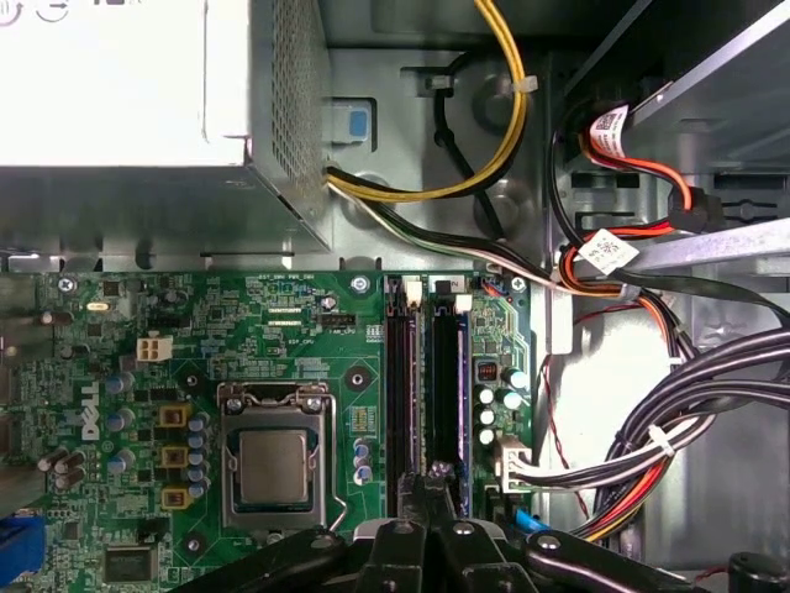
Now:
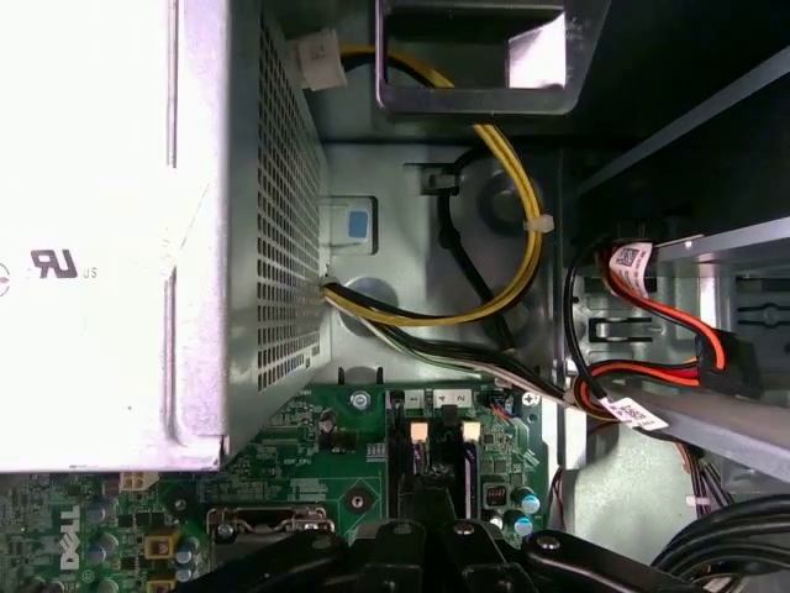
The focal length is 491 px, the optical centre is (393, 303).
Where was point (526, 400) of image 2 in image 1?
[515, 285]
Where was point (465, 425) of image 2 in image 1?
[458, 297]
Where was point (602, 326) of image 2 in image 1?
[588, 219]
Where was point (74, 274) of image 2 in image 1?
[122, 2]
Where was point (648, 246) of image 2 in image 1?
[624, 109]
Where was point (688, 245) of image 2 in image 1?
[659, 98]
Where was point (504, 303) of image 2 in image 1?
[492, 169]
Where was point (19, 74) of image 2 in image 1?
out of view
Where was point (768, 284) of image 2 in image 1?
[745, 183]
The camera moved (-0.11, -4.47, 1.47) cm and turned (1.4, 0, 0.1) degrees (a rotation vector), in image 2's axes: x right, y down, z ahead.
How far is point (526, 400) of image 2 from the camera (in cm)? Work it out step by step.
In image 1: (515, 285)
Lens distortion: small
With the camera's turn undone = (515, 285) rotated by (-1.4, 0, -0.1) degrees = (515, 297)
Parallax in y = 297 - 400 = -103 px
Pixels from centre = 297 - 303 = -6 px
Depth = (focal length * move down - pixels from centre * move ahead) / parallax = (491 * (-4.47) - (-6) * 1.47) / (-103) = (-2194.77 - (-8.82)) / (-103) = -2185.95 / (-103) = 21.2 cm
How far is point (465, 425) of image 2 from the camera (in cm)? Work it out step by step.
In image 1: (458, 297)
Lens distortion: small
With the camera's turn undone = (458, 297) rotated by (-1.4, 0, -0.1) degrees = (458, 309)
Parallax in y = 309 - 425 = -116 px
Pixels from centre = 309 - 303 = 6 px
Depth = (focal length * move down - pixels from centre * move ahead) / parallax = (491 * (-4.47) - 6 * 1.47) / (-116) = (-2194.77 - 8.82) / (-116) = -2203.59 / (-116) = 19.0 cm
